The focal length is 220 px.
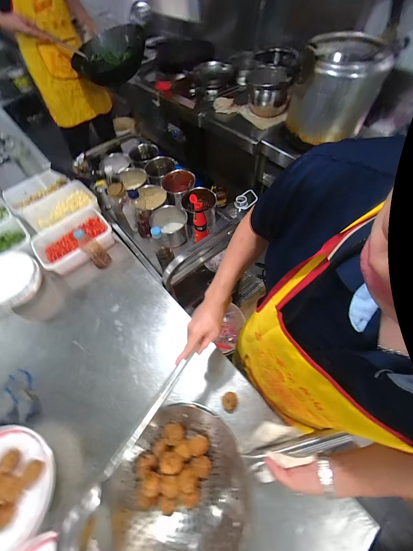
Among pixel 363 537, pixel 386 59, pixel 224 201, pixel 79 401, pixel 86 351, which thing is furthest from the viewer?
pixel 224 201

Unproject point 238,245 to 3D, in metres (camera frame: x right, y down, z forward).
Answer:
(0.068, -0.063, 0.483)

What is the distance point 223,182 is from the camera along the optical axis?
4.994 feet

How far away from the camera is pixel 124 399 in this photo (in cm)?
63.8

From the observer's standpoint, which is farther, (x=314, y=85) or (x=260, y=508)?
(x=314, y=85)

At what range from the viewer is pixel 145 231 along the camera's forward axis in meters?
0.98

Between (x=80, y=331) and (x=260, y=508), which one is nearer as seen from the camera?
(x=260, y=508)

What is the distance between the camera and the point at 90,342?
723 mm

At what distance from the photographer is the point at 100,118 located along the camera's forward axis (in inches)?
67.92

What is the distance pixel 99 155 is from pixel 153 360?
1034 mm

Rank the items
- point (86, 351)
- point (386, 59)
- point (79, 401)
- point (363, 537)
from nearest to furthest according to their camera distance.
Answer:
point (363, 537), point (79, 401), point (86, 351), point (386, 59)

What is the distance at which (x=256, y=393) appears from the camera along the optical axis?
24.69 inches

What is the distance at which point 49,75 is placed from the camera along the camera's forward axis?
4.396 feet

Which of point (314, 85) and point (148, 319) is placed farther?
point (314, 85)

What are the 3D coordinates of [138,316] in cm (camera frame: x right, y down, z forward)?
(-22.7, 13.7, 75.0)

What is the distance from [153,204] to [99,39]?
1.12 m

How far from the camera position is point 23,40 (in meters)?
1.17

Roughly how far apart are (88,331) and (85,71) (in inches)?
61.12

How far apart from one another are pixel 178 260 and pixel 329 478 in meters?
0.64

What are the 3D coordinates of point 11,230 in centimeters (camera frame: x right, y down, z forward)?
(-77.6, -18.0, 89.8)

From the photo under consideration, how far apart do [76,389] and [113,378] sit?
10.7cm

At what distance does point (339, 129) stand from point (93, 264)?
1226mm

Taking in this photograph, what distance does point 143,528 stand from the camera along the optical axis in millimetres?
478
